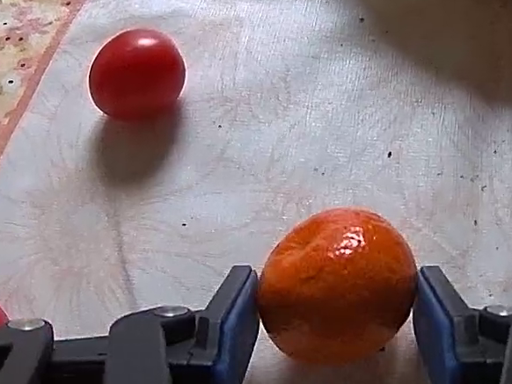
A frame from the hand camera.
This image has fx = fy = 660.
the tangerine near [338, 282] width across (cm)	3.6
